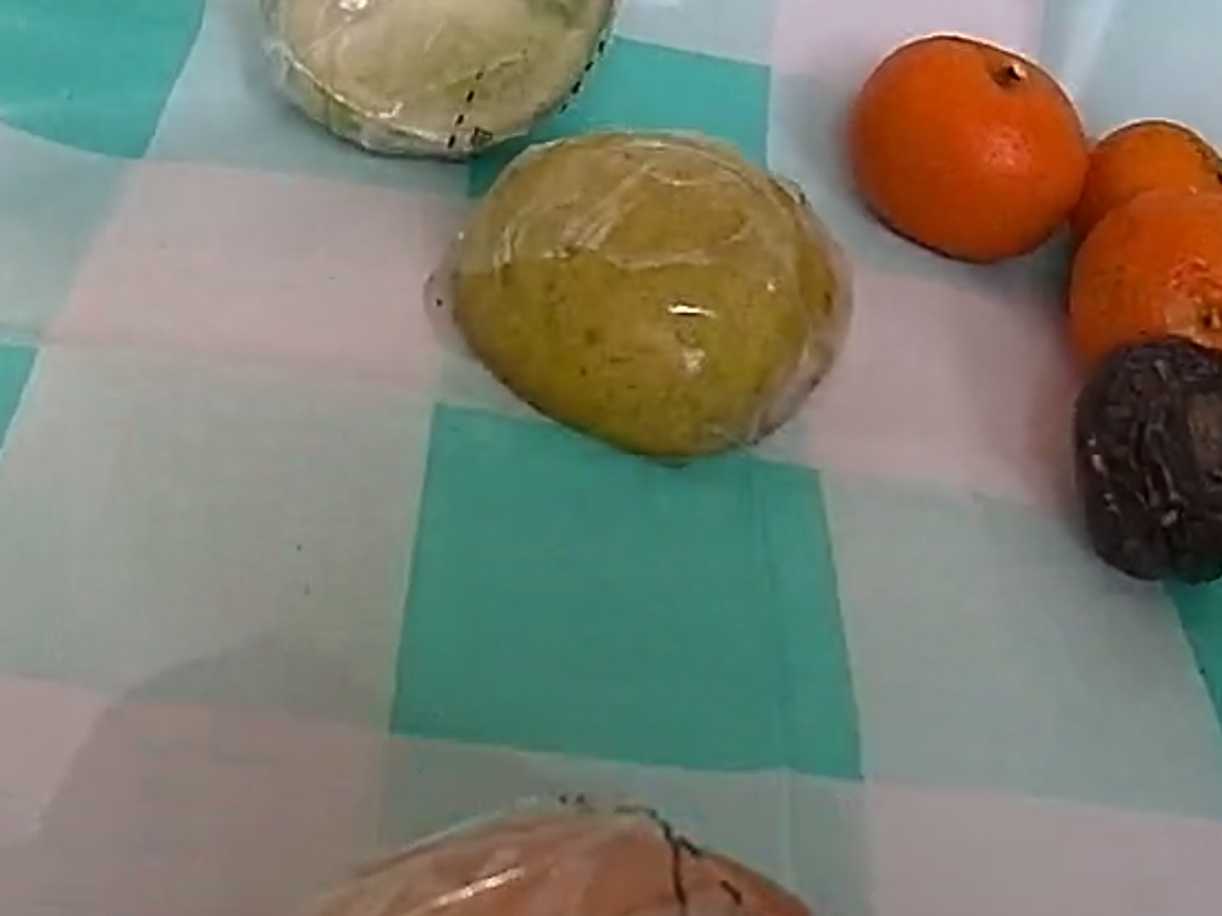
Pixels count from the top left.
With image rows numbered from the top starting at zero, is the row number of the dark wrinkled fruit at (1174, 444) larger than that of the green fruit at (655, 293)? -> yes
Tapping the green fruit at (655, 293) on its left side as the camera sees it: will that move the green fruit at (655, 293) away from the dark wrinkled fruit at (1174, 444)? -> no
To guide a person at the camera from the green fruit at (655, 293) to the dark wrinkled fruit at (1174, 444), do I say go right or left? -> right
